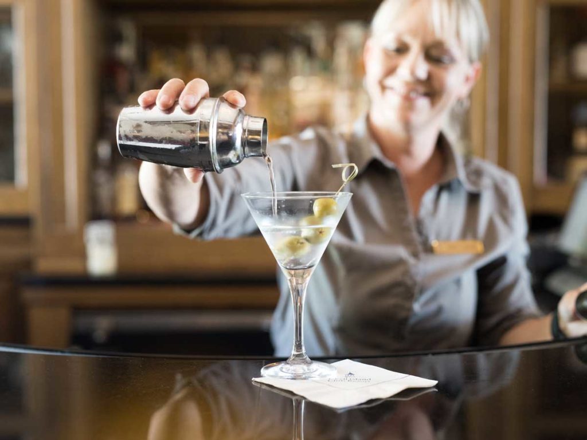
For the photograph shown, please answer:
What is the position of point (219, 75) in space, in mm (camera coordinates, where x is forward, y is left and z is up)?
(3072, 309, 603)

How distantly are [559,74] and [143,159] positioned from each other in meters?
2.27

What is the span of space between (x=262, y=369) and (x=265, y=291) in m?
1.79

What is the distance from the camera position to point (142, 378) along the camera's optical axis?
909mm

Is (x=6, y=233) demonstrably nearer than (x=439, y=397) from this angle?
No

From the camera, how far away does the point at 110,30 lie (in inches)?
121

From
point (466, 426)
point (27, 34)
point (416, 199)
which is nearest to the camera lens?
point (466, 426)

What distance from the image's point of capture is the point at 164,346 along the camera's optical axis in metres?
2.75

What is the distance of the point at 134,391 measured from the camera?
860 mm

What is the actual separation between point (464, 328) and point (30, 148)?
191 centimetres

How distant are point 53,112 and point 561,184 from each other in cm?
195

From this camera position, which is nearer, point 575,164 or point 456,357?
point 456,357

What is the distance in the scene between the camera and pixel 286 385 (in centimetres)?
88

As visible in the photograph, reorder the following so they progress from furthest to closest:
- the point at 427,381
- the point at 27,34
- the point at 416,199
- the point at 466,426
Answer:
the point at 27,34 → the point at 416,199 → the point at 427,381 → the point at 466,426

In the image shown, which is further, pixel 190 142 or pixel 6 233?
pixel 6 233

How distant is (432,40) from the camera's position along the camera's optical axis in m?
1.53

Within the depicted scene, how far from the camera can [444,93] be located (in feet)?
5.08

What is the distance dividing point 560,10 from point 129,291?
6.37ft

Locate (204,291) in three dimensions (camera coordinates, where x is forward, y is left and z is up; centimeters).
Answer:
(273, 33, -27)

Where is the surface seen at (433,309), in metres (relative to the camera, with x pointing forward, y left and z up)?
(1.48, -0.28, -0.18)

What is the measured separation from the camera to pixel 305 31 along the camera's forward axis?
312cm

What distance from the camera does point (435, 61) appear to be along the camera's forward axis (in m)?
1.54

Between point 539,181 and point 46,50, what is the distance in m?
1.93
